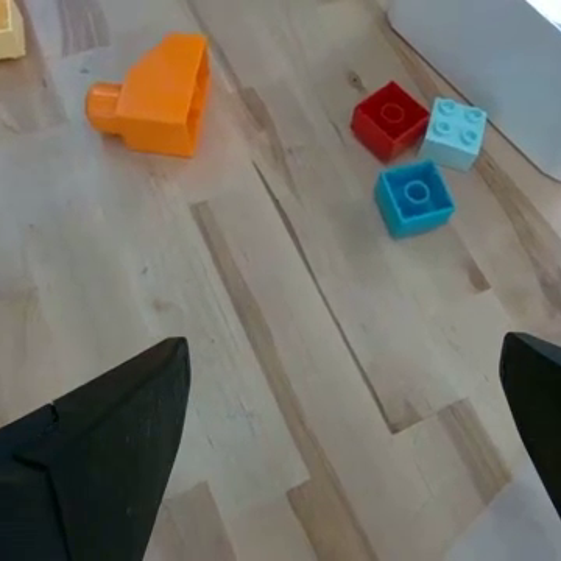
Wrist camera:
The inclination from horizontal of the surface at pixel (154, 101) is 0°.
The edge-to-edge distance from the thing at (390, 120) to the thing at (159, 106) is 0.08 metres.
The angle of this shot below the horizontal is 69°.
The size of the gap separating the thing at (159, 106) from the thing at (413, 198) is 0.10 metres.
